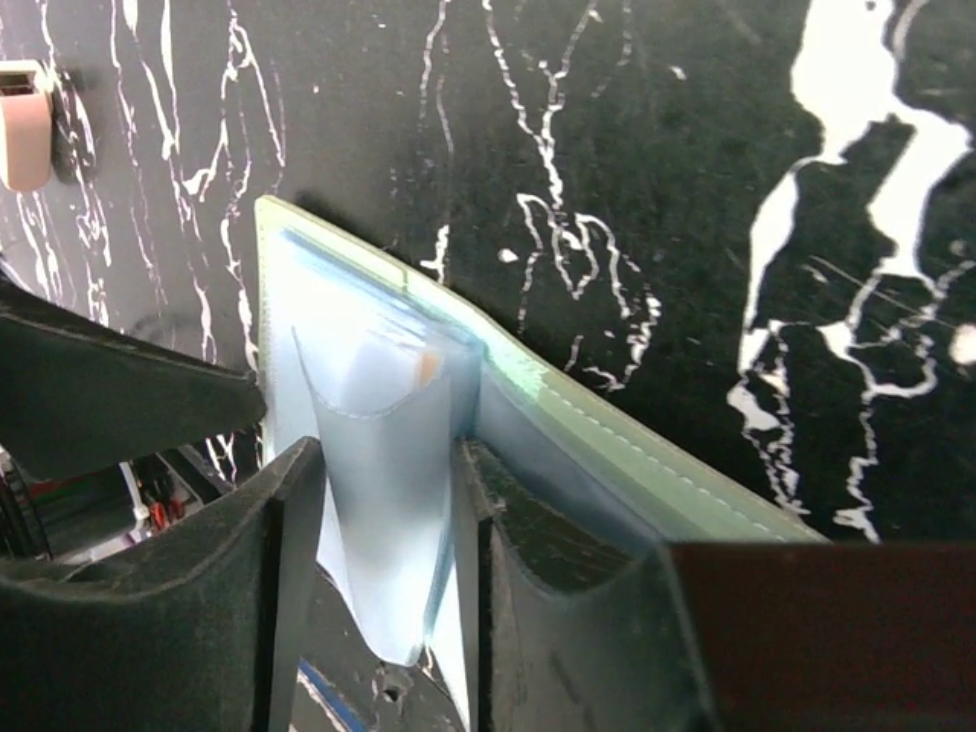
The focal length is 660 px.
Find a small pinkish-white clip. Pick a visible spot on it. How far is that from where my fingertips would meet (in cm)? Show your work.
Where the fingertips would meet: pixel (384, 451), depth ≈ 14.9 cm
Small pinkish-white clip: pixel (6, 83), depth ≈ 30.3 cm
Ahead = object depth - fingertip depth = 30.3 - 14.9 = 15.4 cm
Right of the fingertips ≈ -18.3 cm
Down from the fingertips ≈ -15.2 cm
Distance = √(ahead² + right² + down²) = √(15.4² + (-18.3)² + (-15.2)²) = 28.3 cm
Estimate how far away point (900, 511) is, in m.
0.09
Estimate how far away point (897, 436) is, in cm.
8.6
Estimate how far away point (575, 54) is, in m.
0.10
